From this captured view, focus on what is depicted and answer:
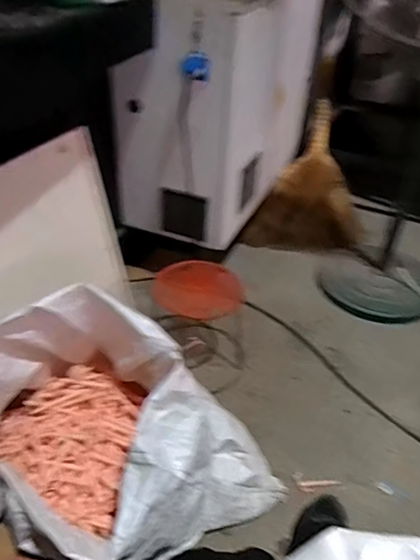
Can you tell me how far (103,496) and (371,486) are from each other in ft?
2.094

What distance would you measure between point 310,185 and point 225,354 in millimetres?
764

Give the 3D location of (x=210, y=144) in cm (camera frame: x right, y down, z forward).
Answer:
(0.0, -34.3, 129.2)

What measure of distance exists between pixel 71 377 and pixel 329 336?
856 millimetres

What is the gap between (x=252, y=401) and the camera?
4.189 ft

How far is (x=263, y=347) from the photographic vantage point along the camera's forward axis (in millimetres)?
1400

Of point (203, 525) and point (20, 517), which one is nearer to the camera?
point (20, 517)

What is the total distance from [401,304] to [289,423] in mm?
606

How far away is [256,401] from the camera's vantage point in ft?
4.199

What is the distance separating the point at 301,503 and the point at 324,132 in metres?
1.426

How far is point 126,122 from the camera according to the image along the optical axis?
1.393 m

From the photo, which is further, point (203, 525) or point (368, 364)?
point (368, 364)

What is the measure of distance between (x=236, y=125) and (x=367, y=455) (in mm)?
891

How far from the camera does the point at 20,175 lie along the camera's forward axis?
104.0cm

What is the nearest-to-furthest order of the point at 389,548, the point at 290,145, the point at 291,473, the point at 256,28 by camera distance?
the point at 389,548, the point at 291,473, the point at 256,28, the point at 290,145

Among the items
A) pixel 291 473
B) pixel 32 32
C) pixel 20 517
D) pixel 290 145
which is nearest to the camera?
pixel 20 517

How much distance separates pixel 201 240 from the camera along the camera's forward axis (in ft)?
4.755

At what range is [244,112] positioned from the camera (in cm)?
133.8

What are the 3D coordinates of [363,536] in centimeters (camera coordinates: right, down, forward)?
(15.3, 25.5, 48.0)

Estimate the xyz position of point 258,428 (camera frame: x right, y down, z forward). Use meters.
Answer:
(0.119, 0.368, 1.210)

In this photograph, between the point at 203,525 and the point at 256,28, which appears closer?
the point at 203,525

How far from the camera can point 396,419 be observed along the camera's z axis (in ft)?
4.145

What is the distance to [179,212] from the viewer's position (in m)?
1.432
